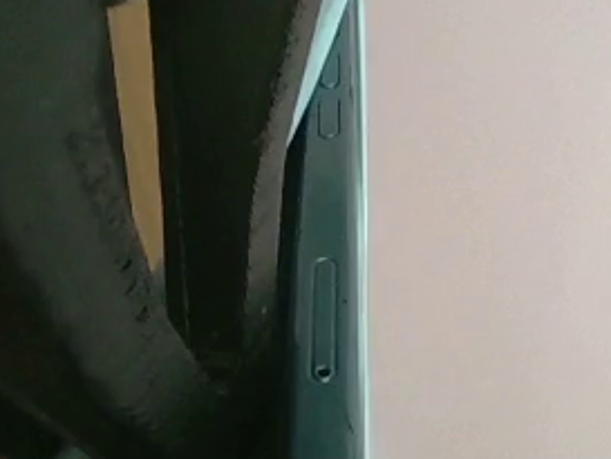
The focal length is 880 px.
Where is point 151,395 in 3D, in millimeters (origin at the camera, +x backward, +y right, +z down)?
(-68, -12, 13)

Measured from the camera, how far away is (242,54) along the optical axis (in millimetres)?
79

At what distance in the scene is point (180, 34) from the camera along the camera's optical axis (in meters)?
0.080

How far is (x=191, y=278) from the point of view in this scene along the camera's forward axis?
0.087m

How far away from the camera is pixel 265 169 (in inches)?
3.26

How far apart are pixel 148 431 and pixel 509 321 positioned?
1.490 ft

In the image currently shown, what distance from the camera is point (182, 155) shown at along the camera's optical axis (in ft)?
0.274

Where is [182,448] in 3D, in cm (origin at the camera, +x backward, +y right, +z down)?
(-7.7, -1.1, 1.9)

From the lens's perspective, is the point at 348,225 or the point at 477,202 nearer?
the point at 348,225

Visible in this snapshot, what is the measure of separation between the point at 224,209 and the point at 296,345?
21mm

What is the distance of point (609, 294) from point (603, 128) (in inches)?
3.54

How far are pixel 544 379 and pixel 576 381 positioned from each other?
18mm

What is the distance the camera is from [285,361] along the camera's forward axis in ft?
0.316

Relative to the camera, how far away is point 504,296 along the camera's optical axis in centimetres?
50.1

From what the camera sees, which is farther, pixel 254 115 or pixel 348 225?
pixel 348 225

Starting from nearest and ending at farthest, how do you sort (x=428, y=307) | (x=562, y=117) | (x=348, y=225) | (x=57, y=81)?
(x=57, y=81) < (x=348, y=225) < (x=562, y=117) < (x=428, y=307)

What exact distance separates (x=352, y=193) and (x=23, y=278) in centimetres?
7.3

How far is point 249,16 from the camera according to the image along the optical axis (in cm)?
7.8

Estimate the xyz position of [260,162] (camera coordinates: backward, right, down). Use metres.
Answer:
(-0.082, -0.004, -0.006)

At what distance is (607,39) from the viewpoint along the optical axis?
1.493ft

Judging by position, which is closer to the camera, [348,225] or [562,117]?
[348,225]

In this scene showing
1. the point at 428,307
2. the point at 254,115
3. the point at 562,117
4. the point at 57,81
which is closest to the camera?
the point at 57,81
